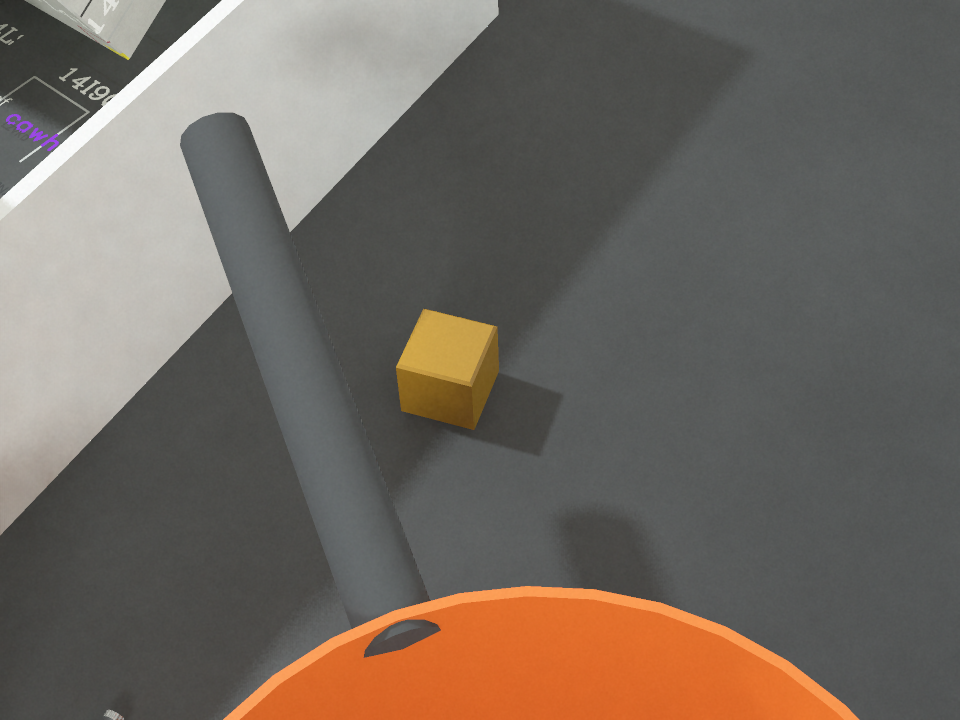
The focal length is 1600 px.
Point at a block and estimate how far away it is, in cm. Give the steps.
Position in the image: (448, 368)
Endpoints: (434, 419), (460, 318)
Apparent size = √((460 - 434)² + (419 - 318)²) = 104 px
Real size ≈ 3.8 cm
Depth = focal length × real size / apparent size = 1600 × 3.8 / 104 = 58.5 cm
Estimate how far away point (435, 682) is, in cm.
43.8
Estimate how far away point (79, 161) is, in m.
0.513
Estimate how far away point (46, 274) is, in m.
0.523
